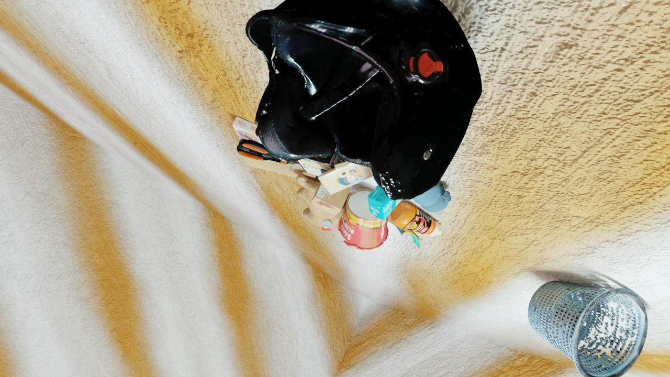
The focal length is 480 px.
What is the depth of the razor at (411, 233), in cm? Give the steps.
Edges: (396, 226), (420, 246)
True size across the view ≈ 9.5 cm
Size in pixels = sqrt((420 - 396)^2 + (246 - 226)^2) = 31 px
Depth = focal length * true size / size in pixels = 480 * 9.5 / 31 = 147.1 cm
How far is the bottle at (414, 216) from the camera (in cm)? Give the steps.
Edges: (396, 206), (440, 233)
True size across the view ≈ 13.5 cm
Size in pixels = sqrt((440 - 396)^2 + (233 - 206)^2) = 52 px
Depth = focal length * true size / size in pixels = 480 * 13.5 / 52 = 124.6 cm
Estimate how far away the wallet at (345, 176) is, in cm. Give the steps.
Edges: (325, 188), (369, 167)
True size across the view ≈ 11.1 cm
Size in pixels = sqrt((369 - 325)^2 + (188 - 167)^2) = 49 px
Depth = focal length * true size / size in pixels = 480 * 11.1 / 49 = 108.7 cm
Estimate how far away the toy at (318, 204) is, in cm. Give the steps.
Edges: (295, 178), (348, 195)
True size across the view ≈ 16.2 cm
Size in pixels = sqrt((348 - 295)^2 + (195 - 178)^2) = 56 px
Depth = focal length * true size / size in pixels = 480 * 16.2 / 56 = 138.9 cm
